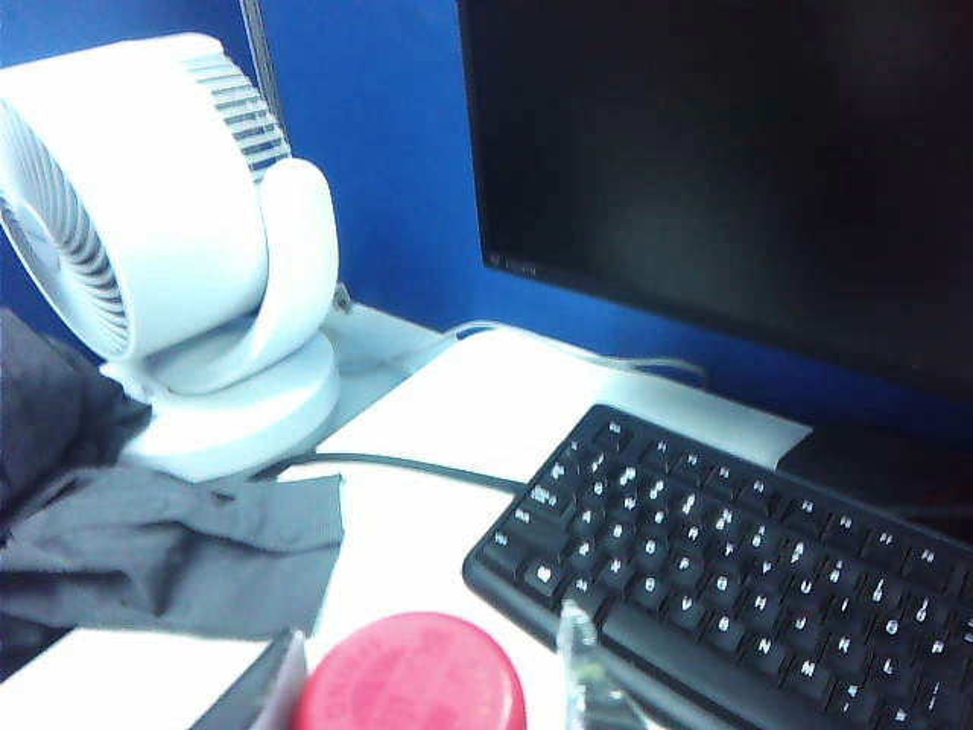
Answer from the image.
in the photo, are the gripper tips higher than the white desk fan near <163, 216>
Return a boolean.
false
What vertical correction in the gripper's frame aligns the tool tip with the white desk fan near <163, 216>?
down by 6.0 centimeters
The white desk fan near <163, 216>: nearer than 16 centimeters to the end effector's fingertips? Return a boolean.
false
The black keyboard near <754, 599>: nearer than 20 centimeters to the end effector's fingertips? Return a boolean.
false
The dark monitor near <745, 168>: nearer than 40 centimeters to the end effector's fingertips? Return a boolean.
true
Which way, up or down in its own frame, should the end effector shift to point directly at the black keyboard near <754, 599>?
down
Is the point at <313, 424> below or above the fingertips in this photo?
above
